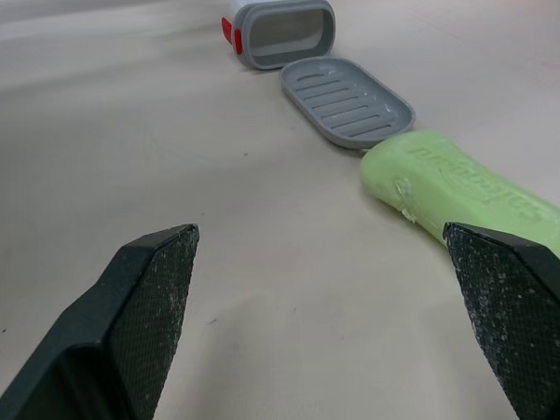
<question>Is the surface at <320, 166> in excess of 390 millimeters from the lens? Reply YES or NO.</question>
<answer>NO</answer>
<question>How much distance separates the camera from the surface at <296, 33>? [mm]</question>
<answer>Close to 252 millimeters.</answer>
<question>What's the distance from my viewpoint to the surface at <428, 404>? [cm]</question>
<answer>About 9.8 centimeters from the camera.</answer>
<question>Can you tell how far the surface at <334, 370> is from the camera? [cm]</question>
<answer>It's 10.9 centimeters away.</answer>
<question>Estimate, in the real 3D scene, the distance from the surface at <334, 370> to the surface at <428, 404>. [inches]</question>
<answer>It's about 1.1 inches.</answer>
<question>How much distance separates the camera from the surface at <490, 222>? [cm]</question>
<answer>Estimated at 12.2 centimeters.</answer>
